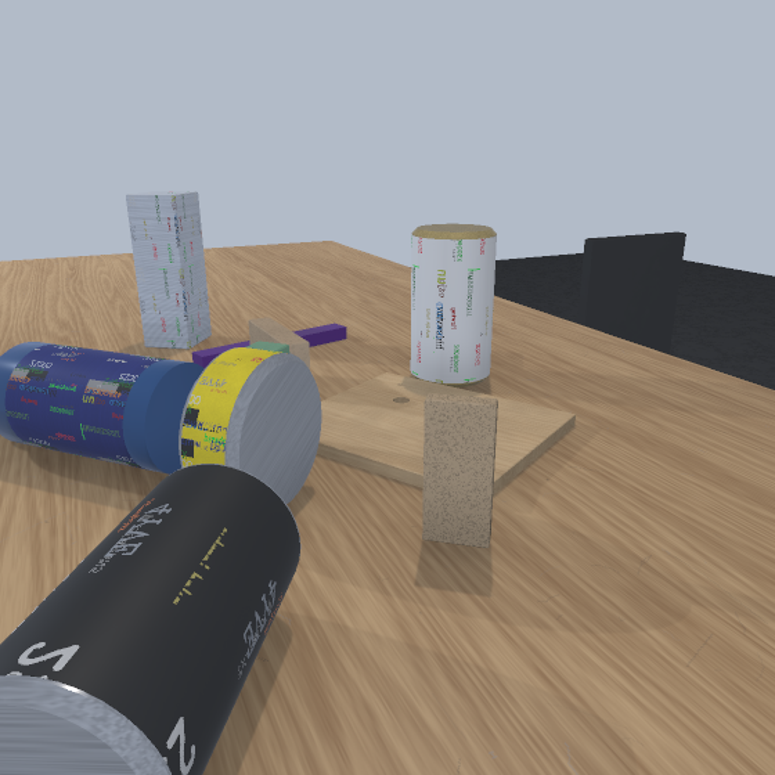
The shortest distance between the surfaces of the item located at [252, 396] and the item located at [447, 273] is 17.0 centimeters.
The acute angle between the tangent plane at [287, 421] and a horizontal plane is 90°.
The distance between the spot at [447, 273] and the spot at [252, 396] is 23.8 centimeters.
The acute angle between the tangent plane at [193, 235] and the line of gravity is 0°.
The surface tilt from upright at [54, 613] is 74°.
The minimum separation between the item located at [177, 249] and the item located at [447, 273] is 22.2 centimeters.
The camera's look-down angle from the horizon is 20°.
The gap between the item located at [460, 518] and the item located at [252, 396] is 7.4 centimeters.
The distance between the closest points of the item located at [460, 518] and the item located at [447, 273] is 21.2 centimeters.
